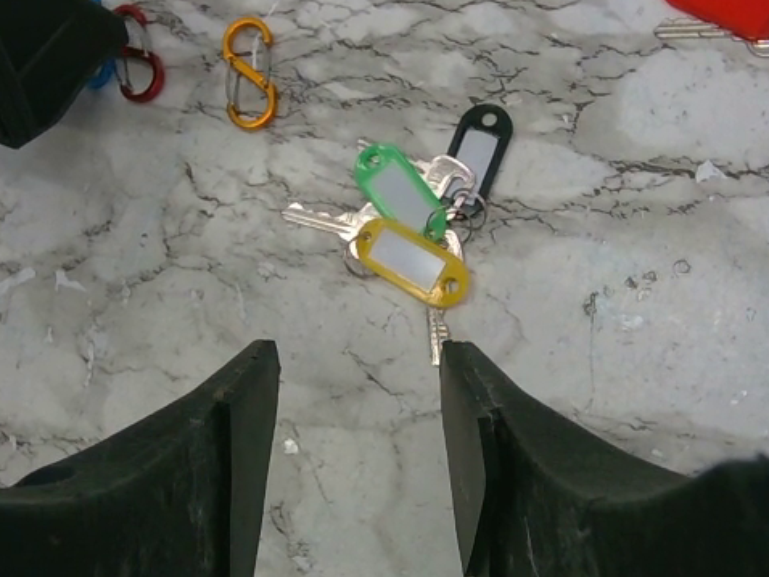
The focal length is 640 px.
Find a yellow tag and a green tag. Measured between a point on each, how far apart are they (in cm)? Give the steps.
Yellow tag: at (396, 254), depth ≈ 25.2 cm
Green tag: at (390, 182), depth ≈ 25.7 cm
Difference across the image ≈ 3.0 cm
Depth difference = 25.7 - 25.2 = 0.5 cm
Distance = √(difference across the image² + depth difference²) = √(3.0² + 0.5²) = 3.0 cm
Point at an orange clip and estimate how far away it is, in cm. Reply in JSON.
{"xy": [240, 66], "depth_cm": 27.6}
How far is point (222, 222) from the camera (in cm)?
27.5
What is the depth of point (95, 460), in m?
0.079
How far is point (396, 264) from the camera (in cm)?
25.2
